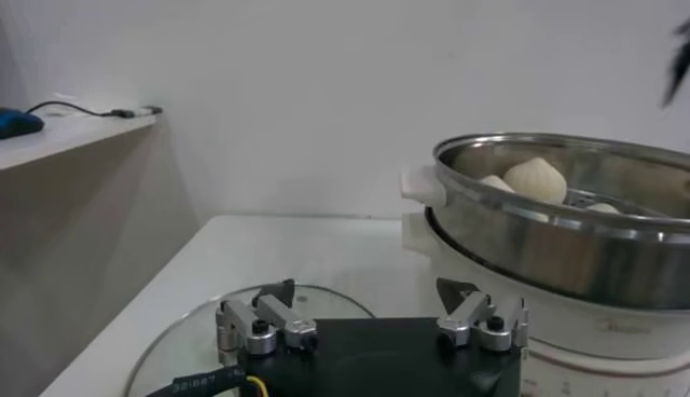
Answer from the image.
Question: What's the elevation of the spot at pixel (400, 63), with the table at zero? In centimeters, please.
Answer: approximately 30.1 cm

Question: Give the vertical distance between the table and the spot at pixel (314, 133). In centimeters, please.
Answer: approximately 17.2 cm

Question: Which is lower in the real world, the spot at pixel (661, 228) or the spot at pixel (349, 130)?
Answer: the spot at pixel (349, 130)

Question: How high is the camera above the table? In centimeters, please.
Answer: approximately 32.7 cm

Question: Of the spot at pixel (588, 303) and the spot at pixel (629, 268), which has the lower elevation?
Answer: the spot at pixel (588, 303)

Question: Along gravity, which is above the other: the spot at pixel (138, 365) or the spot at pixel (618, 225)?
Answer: the spot at pixel (618, 225)

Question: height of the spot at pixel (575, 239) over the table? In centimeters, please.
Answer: approximately 20.1 cm

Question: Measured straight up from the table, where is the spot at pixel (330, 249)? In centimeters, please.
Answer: approximately 0.0 cm

